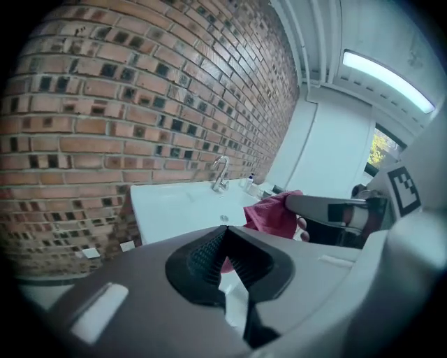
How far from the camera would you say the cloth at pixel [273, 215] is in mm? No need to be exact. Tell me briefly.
Maybe 140 mm.

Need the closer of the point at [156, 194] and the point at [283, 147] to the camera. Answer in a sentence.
The closer one is the point at [156, 194].

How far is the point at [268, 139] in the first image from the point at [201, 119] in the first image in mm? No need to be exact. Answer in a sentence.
The distance is about 937 mm.

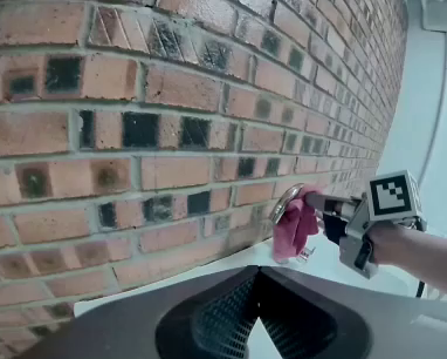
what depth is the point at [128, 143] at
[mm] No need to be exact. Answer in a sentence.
I'd estimate 218 mm.

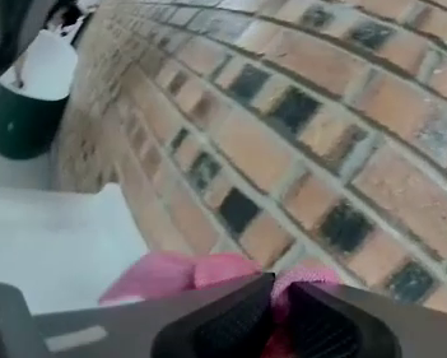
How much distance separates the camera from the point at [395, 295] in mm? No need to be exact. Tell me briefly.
Approximately 102 mm.

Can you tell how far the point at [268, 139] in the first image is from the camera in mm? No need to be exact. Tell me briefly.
About 1137 mm from the camera.

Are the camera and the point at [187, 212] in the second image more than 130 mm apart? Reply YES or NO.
YES

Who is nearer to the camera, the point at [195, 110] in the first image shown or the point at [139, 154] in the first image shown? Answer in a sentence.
That would be the point at [139, 154] in the first image shown.

